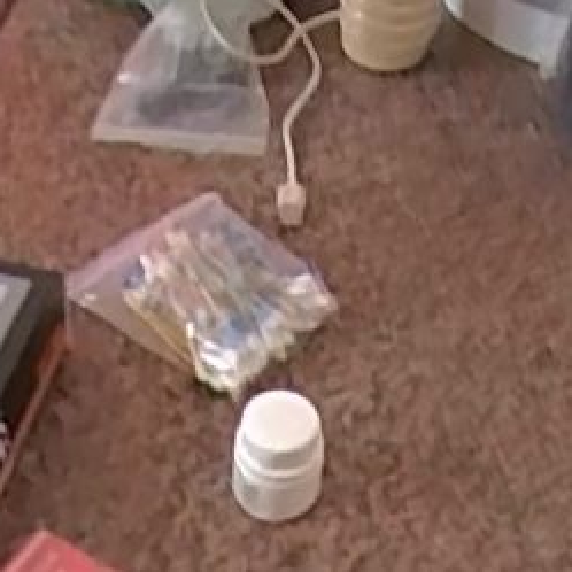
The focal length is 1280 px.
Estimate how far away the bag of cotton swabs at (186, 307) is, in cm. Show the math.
Edge pixels: (128, 235), (286, 357)
Actual size ≈ 9.9 cm
Size in the image = √((286 - 128)² + (357 - 235)²) = 200 px
Distance = focal length × actual size / size in the image = 1280 × 9.9 / 200 = 63.4 cm
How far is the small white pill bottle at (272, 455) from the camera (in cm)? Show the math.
Edge pixels: (277, 389), (277, 522)
Actual size ≈ 5.6 cm
Size in the image = 522 - 389 = 133 px
Distance = focal length × actual size / size in the image = 1280 × 5.6 / 133 = 53.9 cm
